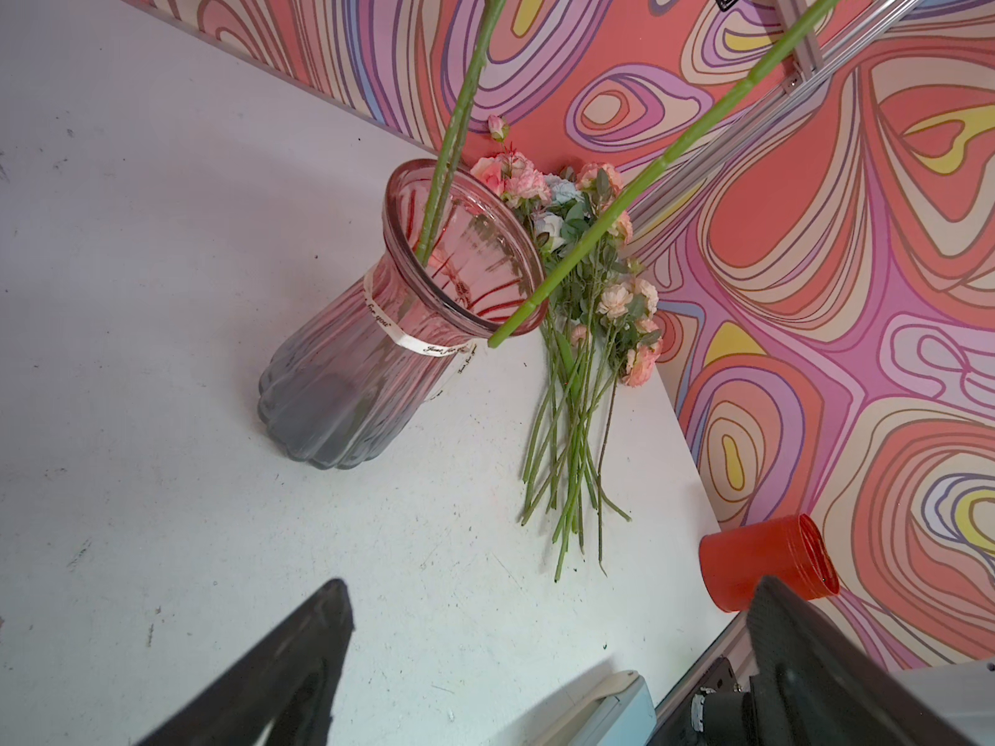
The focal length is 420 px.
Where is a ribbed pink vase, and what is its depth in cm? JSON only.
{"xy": [346, 384], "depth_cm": 25.2}
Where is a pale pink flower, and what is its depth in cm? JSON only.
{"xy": [615, 299], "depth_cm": 67.3}
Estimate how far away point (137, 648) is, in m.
0.22
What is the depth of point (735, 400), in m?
0.78
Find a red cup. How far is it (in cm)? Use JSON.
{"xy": [777, 547], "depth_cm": 56.9}
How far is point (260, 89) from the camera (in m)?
0.43
